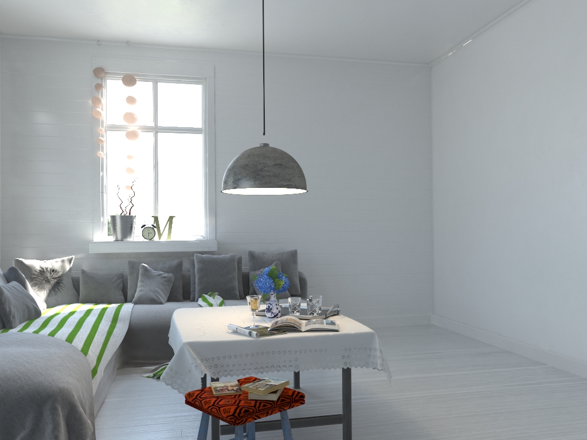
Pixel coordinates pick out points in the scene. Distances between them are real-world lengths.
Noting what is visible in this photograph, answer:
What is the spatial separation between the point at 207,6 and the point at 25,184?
118 inches

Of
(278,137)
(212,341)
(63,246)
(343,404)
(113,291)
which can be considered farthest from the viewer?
(278,137)

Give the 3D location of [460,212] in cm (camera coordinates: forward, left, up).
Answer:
(650, -213, 21)

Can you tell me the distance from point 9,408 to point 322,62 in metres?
5.60

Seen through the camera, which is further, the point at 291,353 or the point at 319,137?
the point at 319,137

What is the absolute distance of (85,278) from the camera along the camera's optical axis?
18.7 feet

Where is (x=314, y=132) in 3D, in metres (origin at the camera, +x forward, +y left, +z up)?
(6.86, -0.29, 1.30)

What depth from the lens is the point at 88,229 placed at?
6.21m

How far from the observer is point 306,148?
683 centimetres

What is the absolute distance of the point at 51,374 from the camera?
9.72ft

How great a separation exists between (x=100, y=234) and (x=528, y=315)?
16.2 ft

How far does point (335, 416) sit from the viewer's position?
9.72 feet

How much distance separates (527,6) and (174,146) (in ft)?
14.2

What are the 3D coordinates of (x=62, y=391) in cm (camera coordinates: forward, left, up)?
(286, 130, -91)

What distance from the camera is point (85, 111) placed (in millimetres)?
6208

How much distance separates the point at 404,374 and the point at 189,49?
184 inches

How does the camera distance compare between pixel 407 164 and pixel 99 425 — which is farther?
pixel 407 164

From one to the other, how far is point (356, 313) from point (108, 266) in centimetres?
330

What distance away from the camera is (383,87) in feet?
23.2

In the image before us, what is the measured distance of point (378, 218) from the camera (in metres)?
7.05

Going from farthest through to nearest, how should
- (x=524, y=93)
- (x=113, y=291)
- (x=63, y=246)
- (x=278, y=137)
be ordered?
(x=278, y=137) > (x=63, y=246) > (x=113, y=291) > (x=524, y=93)

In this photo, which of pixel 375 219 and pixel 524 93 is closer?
pixel 524 93

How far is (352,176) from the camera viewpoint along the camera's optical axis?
6.97m
